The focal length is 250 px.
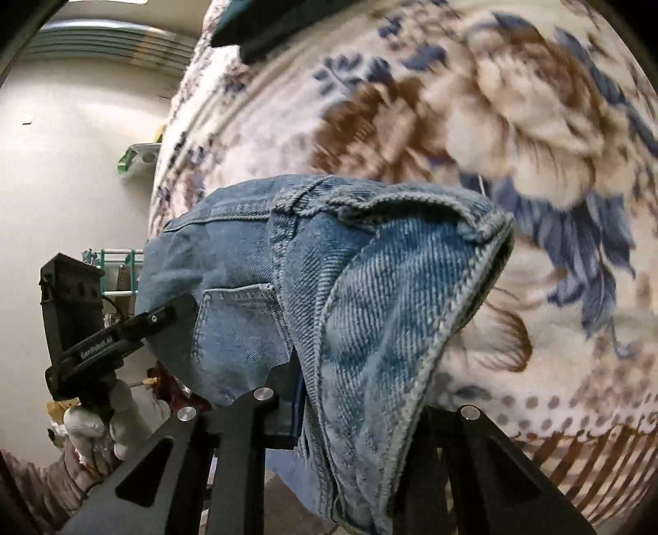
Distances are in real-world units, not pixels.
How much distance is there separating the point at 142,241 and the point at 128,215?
223 mm

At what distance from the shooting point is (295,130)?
0.281 meters

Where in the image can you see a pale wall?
(74, 164)

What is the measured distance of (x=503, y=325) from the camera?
12.9cm

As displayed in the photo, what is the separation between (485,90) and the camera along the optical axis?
4.80 inches

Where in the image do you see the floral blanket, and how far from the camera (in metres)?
[494,102], 0.120 metres

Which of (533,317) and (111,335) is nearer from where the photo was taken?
(533,317)

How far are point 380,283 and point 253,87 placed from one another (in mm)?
465

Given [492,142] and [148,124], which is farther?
[148,124]

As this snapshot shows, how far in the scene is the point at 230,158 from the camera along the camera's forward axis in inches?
14.72

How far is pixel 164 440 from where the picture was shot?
0.051 meters

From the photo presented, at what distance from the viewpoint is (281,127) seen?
298 millimetres

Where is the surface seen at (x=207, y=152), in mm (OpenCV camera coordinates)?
(-242, -259, 431)

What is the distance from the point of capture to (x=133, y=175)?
1.198m

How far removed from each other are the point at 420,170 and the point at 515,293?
11.1 centimetres

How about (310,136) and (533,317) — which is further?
(310,136)

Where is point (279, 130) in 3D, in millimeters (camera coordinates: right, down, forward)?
(-63, -204, 301)

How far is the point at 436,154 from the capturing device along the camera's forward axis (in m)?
0.160
